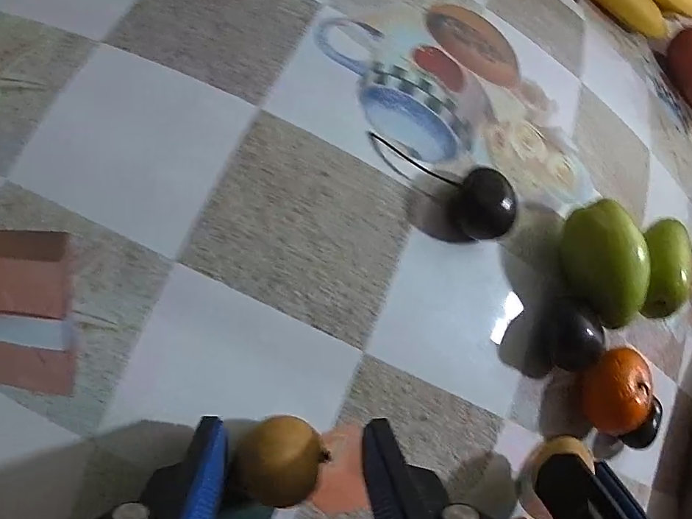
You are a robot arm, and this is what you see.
**Question:** Which way, right or left, should the view swing so the shot moves off the small round tan fruit @ column 280, row 454 and onto the large orange mandarin @ column 615, row 388?
**Answer:** right

**Question:** Suppose the small round tan fruit @ column 280, row 454 and the large orange mandarin @ column 615, row 388 trade spots. Would the small round tan fruit @ column 280, row 454 then be the one farther right in the image?
**Answer:** yes

